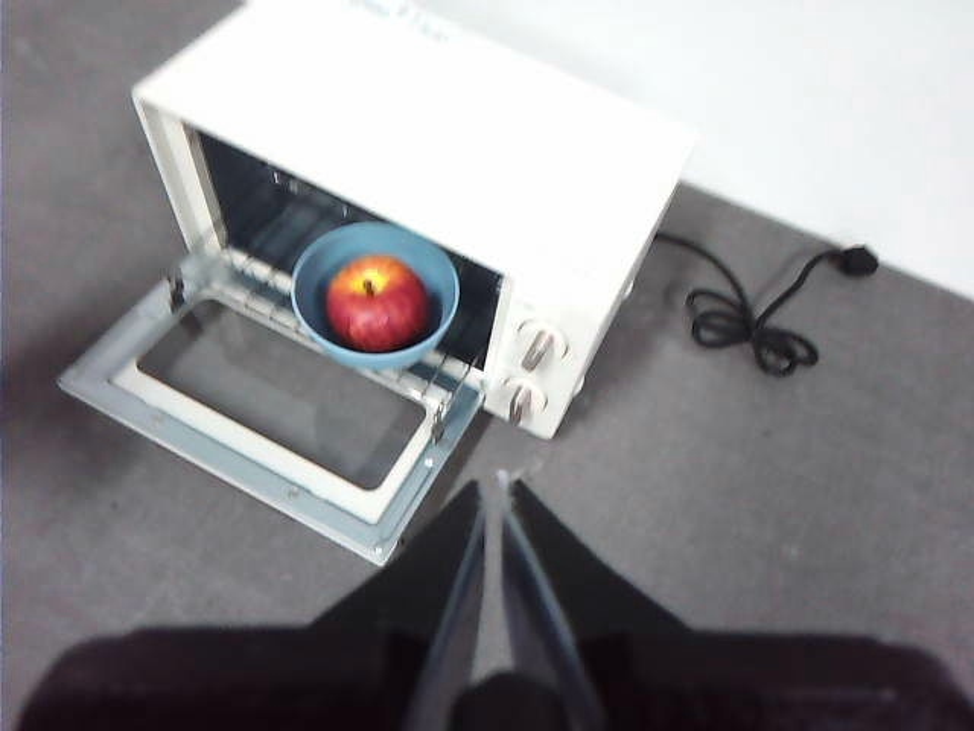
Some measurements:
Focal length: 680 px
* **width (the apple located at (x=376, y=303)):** 7.2 centimeters
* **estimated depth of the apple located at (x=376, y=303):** 47.5 centimeters
